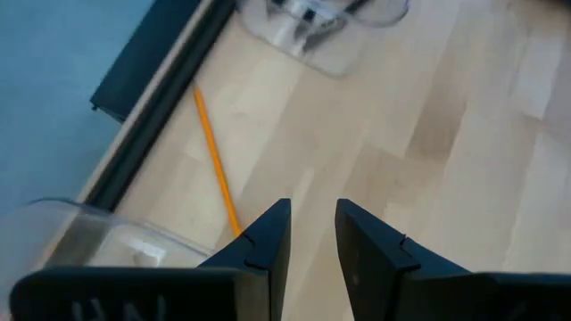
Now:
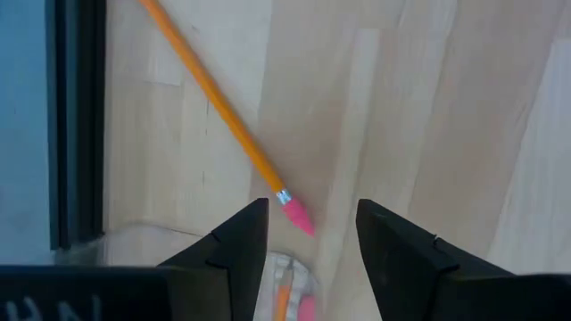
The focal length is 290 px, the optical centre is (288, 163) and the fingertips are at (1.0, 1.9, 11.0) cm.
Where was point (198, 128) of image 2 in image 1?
[201, 190]
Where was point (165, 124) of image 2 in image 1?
[182, 179]
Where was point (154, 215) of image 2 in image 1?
[150, 228]
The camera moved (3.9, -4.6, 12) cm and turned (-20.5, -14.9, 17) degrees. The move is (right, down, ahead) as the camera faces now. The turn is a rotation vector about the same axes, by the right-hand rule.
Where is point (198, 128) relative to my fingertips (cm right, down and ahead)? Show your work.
In image 1: (201, 190)
Lens distortion: small
Without the rotation = (201, 190) rotated by (20.5, 14.9, -17) degrees = (274, 99)
Shift in x = 274 − 198 = 76 px
Pixels from centre = 274 − 288 = -14 px
Depth = (focal length × move right − pixels from centre × move ahead) / shift = (290 × 3.9 − (-14) × 12) / 76 = (1131 − (-168)) / 76 = 1299 / 76 = 17.1 cm
Right of the camera = (x − centre x) × depth / focal length = (198 − 288) × 17.1 / 290 = -5.3 cm
Down from the camera = (y − centre y) × depth / focal length = (128 − 163) × 17.1 / 290 = -2.1 cm
Offset = (right, down, depth) − fingertips = (-5.3, -2.1, 17.1) − (1.0, 1.9, 11.0) = (-6.3, -4.0, 6.1) cm
If I closed now, would that point be between the fingertips? no
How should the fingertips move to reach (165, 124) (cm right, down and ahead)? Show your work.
In image 1: (182, 179)
Lens distortion: small
Without the rotation = (182, 179) rotated by (20.5, 14.9, -17) degrees = (253, 95)
Shift in x = 253 − 165 = 88 px
Pixels from centre = 253 − 288 = -35 px
Depth = (focal length × move right − pixels from centre × move ahead) / shift = (290 × 3.9 − (-35) × 12) / 88 = (1131 − (-420)) / 88 = 1551 / 88 = 17.6 cm
Right of the camera = (x − centre x) × depth / focal length = (165 − 288) × 17.6 / 290 = -7.5 cm
Down from the camera = (y − centre y) × depth / focal length = (124 − 163) × 17.6 / 290 = -2.4 cm
Offset = (right, down, depth) − fingertips = (-7.5, -2.4, 17.6) − (1.0, 1.9, 11.0) = (-8.5, -4.3, 6.6) cm
If I closed now, would that point be between the fingertips? no
